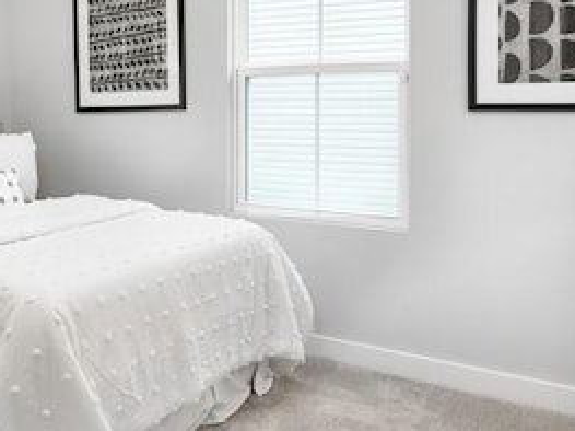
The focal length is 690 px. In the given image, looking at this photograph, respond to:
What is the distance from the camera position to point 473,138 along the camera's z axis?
3141 mm

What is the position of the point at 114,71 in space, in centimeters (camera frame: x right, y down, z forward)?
(-100, -84, 384)

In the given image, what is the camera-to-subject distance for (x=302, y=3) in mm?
3402

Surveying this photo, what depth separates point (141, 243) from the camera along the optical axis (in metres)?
2.43

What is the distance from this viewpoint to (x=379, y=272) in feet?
11.1

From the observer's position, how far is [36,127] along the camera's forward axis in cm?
416

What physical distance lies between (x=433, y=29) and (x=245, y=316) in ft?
4.86

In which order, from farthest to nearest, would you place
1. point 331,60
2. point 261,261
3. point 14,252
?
1. point 331,60
2. point 261,261
3. point 14,252

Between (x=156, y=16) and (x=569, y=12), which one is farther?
(x=156, y=16)

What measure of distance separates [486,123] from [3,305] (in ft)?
7.01

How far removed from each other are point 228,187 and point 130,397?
1.73 meters

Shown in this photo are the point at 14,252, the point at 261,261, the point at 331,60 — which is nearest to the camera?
the point at 14,252

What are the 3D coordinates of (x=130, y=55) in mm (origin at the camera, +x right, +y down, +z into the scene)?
(-892, -908, 3775)

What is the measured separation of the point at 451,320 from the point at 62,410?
77.4 inches

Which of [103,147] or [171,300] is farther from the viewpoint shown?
[103,147]

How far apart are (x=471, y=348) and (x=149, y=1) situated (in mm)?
2324

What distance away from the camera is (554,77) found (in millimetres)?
2977

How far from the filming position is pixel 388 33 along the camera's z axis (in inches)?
128

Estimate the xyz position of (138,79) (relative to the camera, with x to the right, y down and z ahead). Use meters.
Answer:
(-0.84, -0.77, 3.78)

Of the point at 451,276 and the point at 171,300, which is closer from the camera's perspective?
the point at 171,300

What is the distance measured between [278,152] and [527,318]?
1293mm

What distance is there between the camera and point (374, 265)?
3.39 metres

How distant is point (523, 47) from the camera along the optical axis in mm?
2996
